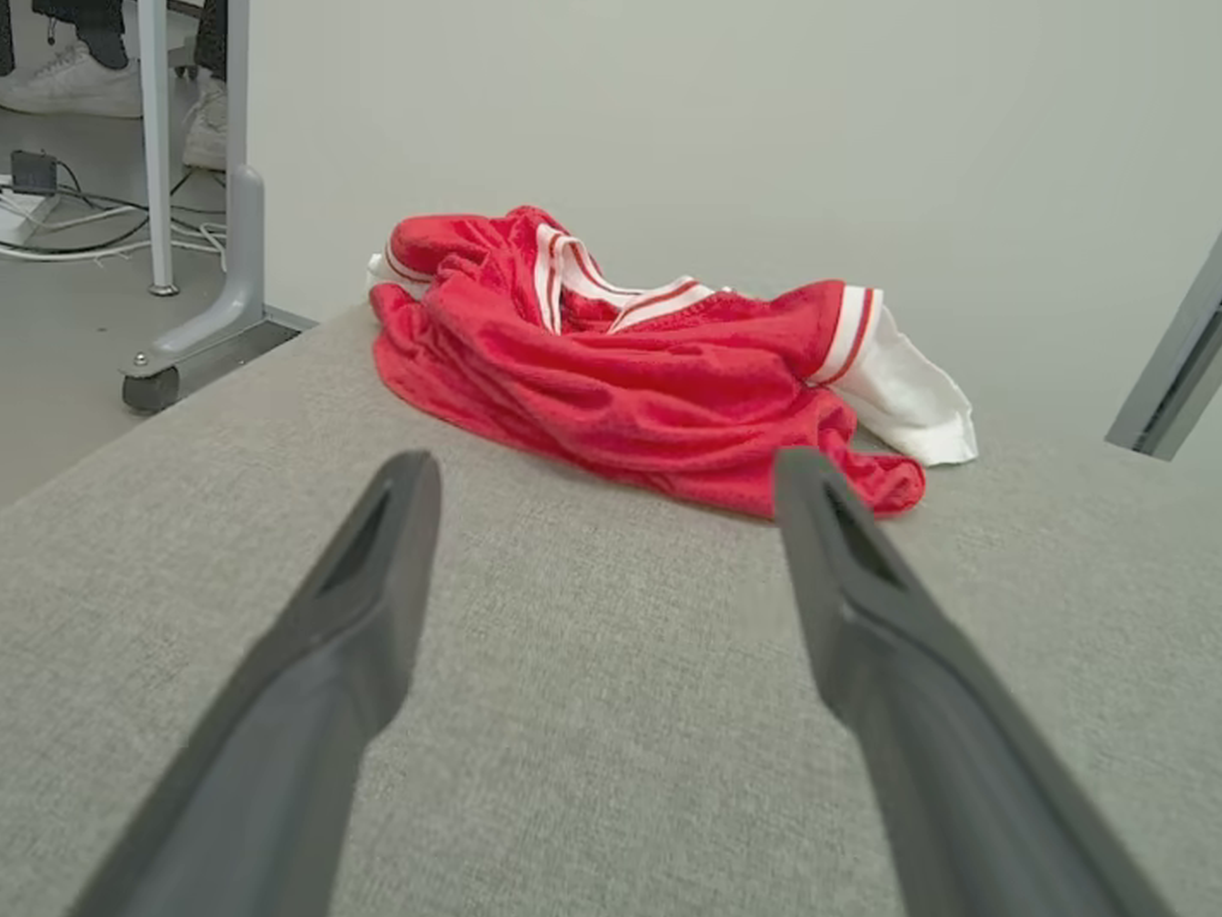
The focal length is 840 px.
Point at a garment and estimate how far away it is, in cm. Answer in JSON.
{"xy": [645, 367], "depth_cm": 33.0}
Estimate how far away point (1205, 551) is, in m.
0.385
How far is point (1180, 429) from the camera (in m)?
0.808
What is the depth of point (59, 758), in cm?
19.8
